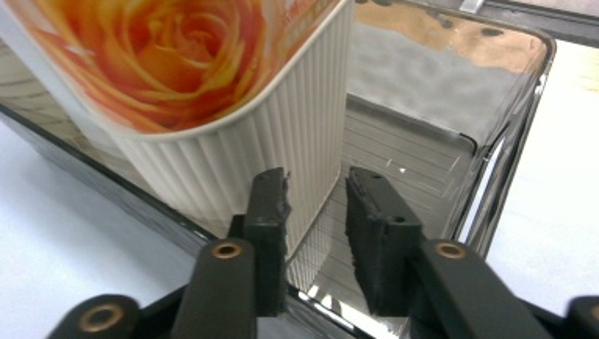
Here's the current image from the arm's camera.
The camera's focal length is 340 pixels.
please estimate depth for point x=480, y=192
Approximately 6.7 inches.
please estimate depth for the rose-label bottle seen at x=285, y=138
Approximately 3.8 inches.
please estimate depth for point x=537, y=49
Approximately 6.2 inches.
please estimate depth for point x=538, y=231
Approximately 7.2 inches.
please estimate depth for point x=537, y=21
Approximately 52.0 inches.
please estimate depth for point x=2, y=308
Approximately 6.7 inches.
